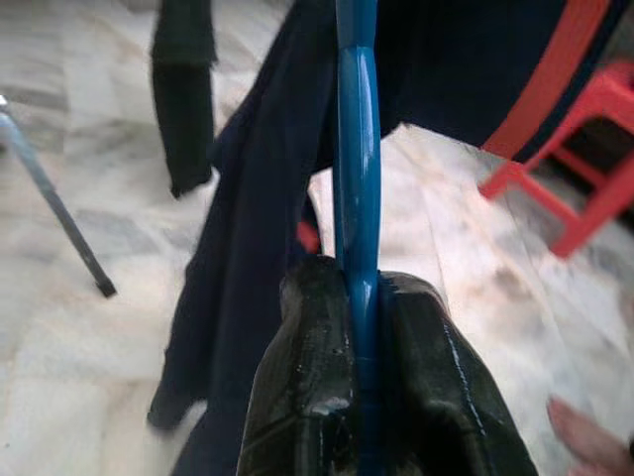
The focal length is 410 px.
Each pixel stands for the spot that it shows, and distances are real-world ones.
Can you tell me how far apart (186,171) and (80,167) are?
0.330m

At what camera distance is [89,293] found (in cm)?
80.1

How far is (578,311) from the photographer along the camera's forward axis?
43.48 inches

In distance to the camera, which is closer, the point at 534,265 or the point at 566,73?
the point at 566,73

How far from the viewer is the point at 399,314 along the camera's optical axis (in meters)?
0.071

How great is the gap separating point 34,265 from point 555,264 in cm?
133.7

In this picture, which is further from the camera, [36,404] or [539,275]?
[539,275]

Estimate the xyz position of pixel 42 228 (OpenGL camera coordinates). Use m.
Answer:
(-0.592, 0.024, -0.853)

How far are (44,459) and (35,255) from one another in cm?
39.6

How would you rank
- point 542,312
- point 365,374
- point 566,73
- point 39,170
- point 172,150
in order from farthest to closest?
point 542,312 > point 172,150 > point 39,170 > point 566,73 > point 365,374

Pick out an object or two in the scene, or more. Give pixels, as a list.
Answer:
- red stool (570, 160)

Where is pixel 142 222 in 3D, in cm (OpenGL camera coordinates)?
(-40.7, 3.9, -91.8)

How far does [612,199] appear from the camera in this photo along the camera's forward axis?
3.523 feet

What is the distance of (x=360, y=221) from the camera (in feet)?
0.270

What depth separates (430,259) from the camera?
1075 millimetres

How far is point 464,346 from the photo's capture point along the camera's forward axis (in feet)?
0.216

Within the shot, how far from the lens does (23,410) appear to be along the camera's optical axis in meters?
0.655

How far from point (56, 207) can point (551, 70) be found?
754 millimetres
